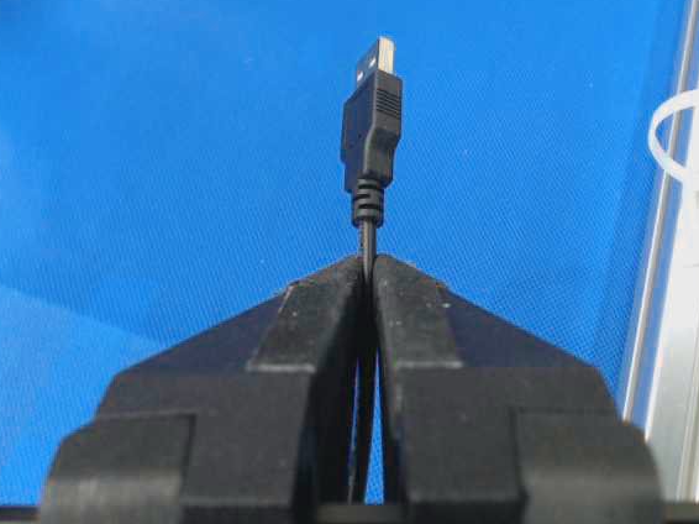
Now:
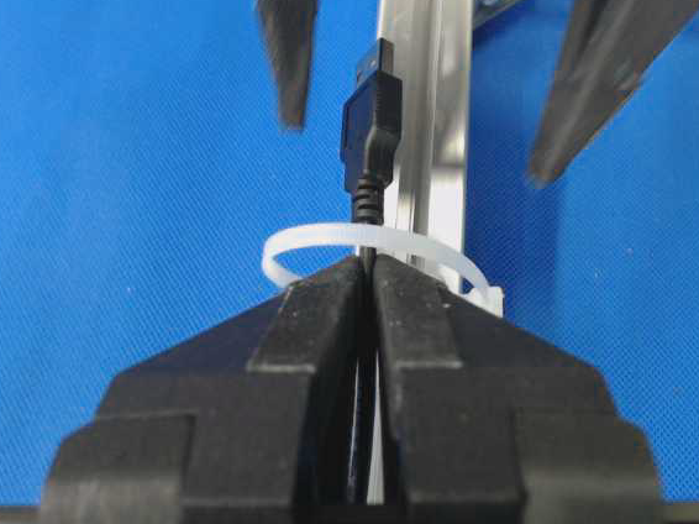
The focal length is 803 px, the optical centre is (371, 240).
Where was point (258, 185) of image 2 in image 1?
[585, 92]
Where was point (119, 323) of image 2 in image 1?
[463, 180]
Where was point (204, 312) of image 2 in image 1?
[534, 185]
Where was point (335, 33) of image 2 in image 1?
out of view
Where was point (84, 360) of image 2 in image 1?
[433, 203]
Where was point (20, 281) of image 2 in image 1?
hidden
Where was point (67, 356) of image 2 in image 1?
[419, 197]
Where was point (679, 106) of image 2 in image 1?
out of view
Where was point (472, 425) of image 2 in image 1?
on the gripper
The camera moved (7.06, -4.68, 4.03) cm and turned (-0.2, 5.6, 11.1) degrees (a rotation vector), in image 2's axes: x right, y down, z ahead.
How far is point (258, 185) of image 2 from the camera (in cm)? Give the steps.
Same point in image 1: (585, 92)
Lens distortion: small
Without the rotation = (585, 92) rotated by (0.2, -5.6, -11.1) degrees = (472, 62)
Shift in x = 472 - 258 = 214 px
Pixels from centre = 472 - 371 = 101 px
Depth = (focal length × move right - pixels from centre × move ahead) / shift = (803 × 7.06 - 101 × 4.03) / 214 = (5669.18 - 407.03) / 214 = 5262.15 / 214 = 24.6 cm
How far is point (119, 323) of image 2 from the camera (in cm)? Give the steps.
Same point in image 1: (463, 180)
Lens distortion: small
Without the rotation = (463, 180) rotated by (0.2, -5.6, -11.1) degrees = (371, 169)
Shift in x = 371 - 119 = 252 px
Pixels from centre = 371 - 371 = 0 px
Depth = (focal length × move right - pixels from centre × move ahead) / shift = (803 × 7.06 - 0 × 4.03) / 252 = (5669.18 - 0) / 252 = 5669.18 / 252 = 22.5 cm
